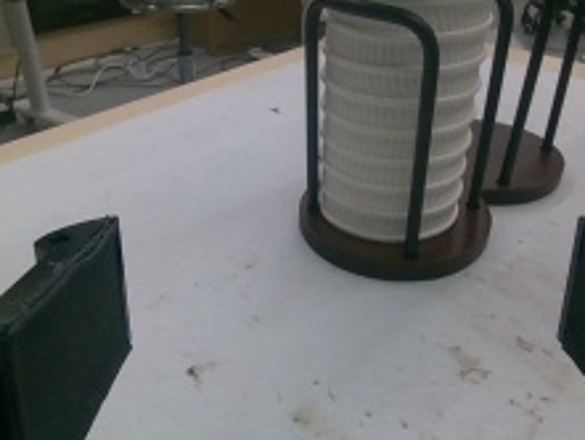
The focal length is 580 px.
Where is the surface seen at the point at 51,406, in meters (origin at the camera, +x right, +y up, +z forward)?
(-0.031, -0.024, 0.073)

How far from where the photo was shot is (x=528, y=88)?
317mm

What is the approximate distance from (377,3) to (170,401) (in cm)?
18.0

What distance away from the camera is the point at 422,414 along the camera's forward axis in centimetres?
22.2

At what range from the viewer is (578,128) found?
0.46 m

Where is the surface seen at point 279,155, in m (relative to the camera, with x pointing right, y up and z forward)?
(-0.009, 0.046, 0.410)

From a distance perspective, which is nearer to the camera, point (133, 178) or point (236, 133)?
point (133, 178)

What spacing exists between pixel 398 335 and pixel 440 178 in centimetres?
8.1

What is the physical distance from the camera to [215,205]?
35.3cm

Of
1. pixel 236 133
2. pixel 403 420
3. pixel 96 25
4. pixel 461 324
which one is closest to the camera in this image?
pixel 403 420

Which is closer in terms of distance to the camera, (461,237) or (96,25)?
(461,237)

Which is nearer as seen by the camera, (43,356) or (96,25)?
(43,356)

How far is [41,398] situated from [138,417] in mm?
162

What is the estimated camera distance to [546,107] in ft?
1.61

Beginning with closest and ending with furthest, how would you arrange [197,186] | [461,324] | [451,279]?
[461,324]
[451,279]
[197,186]

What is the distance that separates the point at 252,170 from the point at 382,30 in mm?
166

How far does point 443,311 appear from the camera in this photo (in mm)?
272

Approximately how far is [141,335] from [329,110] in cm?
13.9

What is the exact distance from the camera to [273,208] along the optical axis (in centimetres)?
35.1

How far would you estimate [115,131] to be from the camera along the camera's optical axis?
445 mm

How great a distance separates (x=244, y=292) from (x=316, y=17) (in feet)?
0.44

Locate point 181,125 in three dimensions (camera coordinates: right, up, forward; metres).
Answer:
(-0.087, 0.073, 0.454)

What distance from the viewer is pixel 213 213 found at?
1.132 ft
